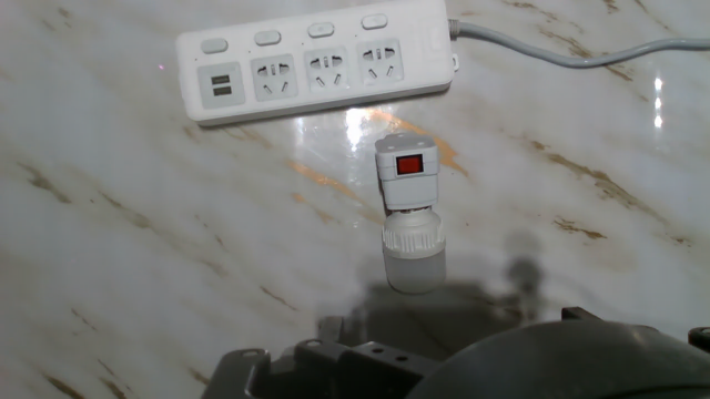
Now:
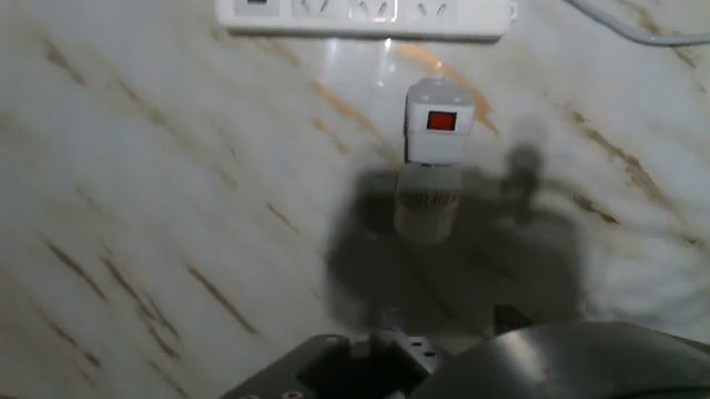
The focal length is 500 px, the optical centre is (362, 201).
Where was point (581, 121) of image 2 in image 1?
[542, 148]
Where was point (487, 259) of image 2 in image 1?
[488, 299]
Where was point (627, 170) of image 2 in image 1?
[597, 184]
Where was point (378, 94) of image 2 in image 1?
[349, 159]
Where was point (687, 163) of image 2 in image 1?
[651, 167]
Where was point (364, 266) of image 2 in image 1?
[368, 330]
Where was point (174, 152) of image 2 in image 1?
[162, 251]
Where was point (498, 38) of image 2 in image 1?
[447, 87]
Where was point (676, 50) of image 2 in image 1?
[609, 68]
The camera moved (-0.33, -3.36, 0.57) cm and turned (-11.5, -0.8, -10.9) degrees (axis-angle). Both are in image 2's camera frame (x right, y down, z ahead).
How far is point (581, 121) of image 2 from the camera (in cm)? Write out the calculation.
In image 1: (542, 148)
Lens distortion: small
Without the rotation = (542, 148) rotated by (11.5, 0.8, 10.9) degrees = (573, 81)
Disparity in y = 81 - 121 = -40 px
Pixels from centre = 81 - 201 = -120 px
Depth = (focal length × move down - pixels from centre × move ahead) / disparity = (500 × (-3.36) - (-120) × 0.57) / (-40) = (-1680 - (-68.4)) / (-40) = -1611.6 / (-40) = 40.3 cm
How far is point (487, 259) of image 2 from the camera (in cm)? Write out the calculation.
In image 1: (488, 299)
Lens distortion: small
Without the rotation = (488, 299) rotated by (11.5, 0.8, 10.9) degrees = (481, 220)
Disparity in y = 220 - 259 = -39 px
Pixels from centre = 220 - 201 = 19 px
Depth = (focal length × move down - pixels from centre × move ahead) / disparity = (500 × (-3.36) - 19 × 0.57) / (-39) = (-1680 - 10.83) / (-39) = -1690.83 / (-39) = 43.4 cm
